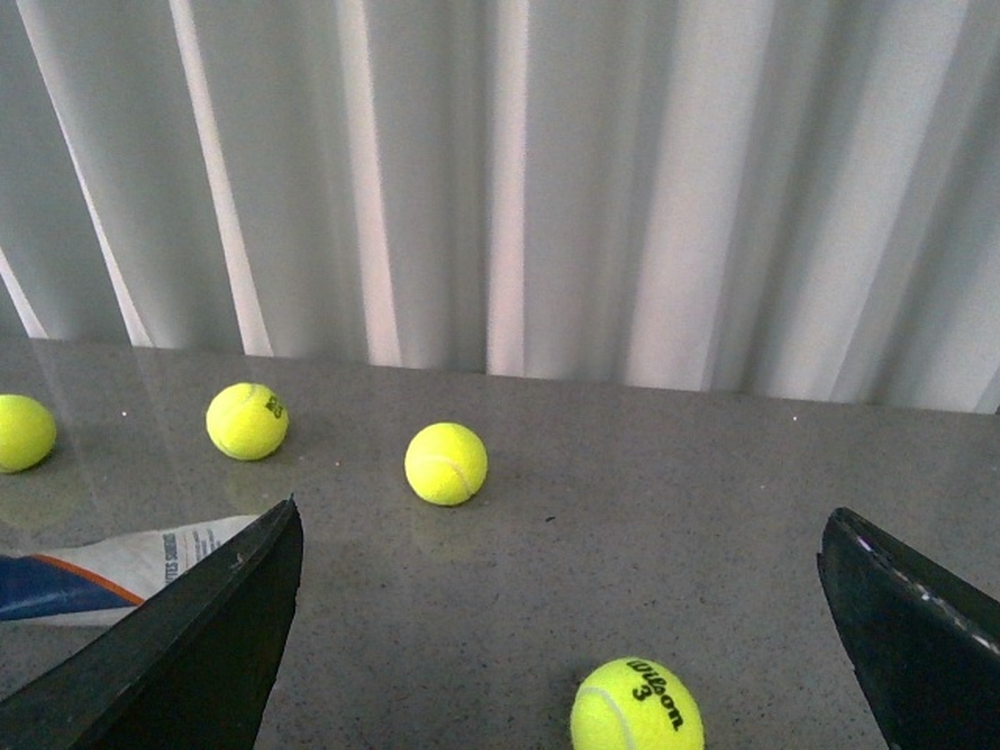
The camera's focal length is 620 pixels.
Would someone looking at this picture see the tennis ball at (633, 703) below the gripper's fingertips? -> Yes.
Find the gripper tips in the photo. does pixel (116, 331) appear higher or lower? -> Pixel (116, 331) is higher in the photo.
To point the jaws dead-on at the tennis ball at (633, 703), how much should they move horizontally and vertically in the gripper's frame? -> The horizontal and vertical correction to target the tennis ball at (633, 703) is 5.7 cm to the right and 22.0 cm down.
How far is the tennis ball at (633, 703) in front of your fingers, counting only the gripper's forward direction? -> For the fingertips to be even with the tennis ball at (633, 703), the arm must advance 10.9 cm.
